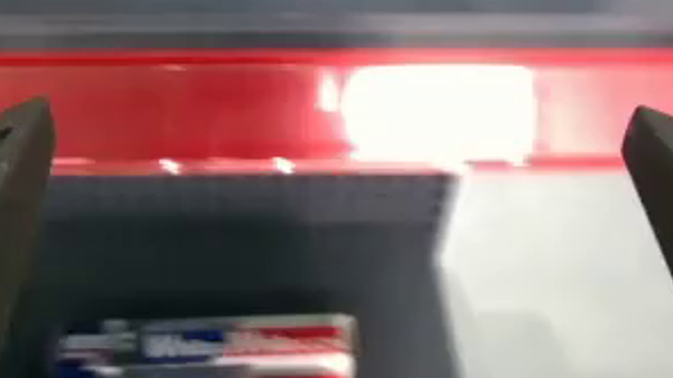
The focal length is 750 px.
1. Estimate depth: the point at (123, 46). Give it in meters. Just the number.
0.219
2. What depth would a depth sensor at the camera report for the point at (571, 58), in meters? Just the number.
0.238
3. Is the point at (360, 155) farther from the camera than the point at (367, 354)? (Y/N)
N
